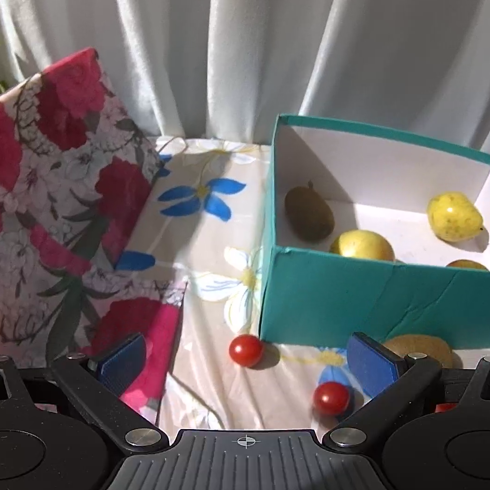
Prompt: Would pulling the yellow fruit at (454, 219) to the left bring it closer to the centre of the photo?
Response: Yes

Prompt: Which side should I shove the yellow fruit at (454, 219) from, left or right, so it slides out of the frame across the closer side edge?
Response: Left

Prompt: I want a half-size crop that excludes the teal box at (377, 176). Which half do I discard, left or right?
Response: Right

